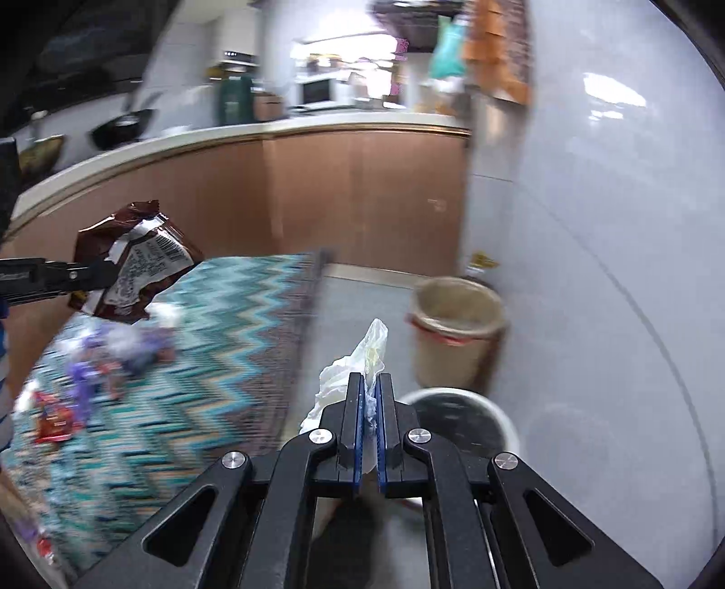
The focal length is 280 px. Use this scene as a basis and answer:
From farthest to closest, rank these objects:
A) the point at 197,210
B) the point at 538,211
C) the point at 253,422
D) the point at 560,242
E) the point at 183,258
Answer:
the point at 197,210 > the point at 538,211 > the point at 560,242 > the point at 253,422 > the point at 183,258

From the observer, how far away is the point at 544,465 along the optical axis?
0.944 feet

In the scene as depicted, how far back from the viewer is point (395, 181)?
1.058 m

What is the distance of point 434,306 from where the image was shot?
886mm

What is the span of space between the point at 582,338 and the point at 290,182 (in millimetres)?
1277

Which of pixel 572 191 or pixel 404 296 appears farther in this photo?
pixel 404 296

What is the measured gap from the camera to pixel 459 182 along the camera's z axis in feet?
3.229

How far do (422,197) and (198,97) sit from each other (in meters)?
1.466

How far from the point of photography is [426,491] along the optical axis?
6.6 centimetres

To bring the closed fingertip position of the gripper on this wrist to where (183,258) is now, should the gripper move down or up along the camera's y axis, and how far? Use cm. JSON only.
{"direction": "up", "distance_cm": 7.6}

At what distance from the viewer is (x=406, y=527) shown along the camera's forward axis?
19.64 inches

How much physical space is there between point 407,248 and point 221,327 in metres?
0.984

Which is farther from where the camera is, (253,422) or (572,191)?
(572,191)

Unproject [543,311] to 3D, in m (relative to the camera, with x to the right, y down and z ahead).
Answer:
(0.315, 0.004, 0.438)

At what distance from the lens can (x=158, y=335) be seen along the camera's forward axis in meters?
0.298

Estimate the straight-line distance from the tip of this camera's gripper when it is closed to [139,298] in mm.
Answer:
184

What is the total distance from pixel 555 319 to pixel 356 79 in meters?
1.639

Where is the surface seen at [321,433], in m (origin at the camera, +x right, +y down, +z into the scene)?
(-0.015, 0.038, 0.079)

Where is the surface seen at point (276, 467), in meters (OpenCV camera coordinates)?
(-0.025, 0.043, 0.064)

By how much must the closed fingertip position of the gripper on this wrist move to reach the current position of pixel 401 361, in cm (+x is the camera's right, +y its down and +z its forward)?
(11.0, 14.7, 82.5)

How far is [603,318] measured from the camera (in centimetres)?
23.3

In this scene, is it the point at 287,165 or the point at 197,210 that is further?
the point at 287,165

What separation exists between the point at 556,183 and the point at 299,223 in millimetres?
1151

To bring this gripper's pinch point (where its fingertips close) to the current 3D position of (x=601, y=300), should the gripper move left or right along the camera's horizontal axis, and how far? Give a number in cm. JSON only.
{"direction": "right", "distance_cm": 26.8}

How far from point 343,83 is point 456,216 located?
1078 millimetres

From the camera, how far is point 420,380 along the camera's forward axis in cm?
86.2

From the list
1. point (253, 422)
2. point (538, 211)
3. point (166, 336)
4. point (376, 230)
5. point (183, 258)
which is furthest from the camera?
point (376, 230)
